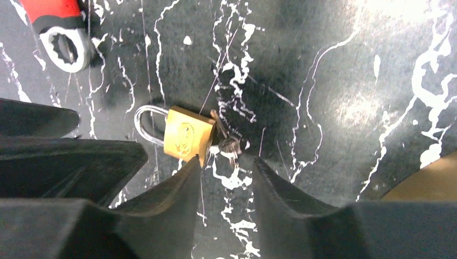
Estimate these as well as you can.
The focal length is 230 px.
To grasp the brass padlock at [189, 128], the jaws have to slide left.
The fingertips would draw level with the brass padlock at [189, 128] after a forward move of 2 cm.
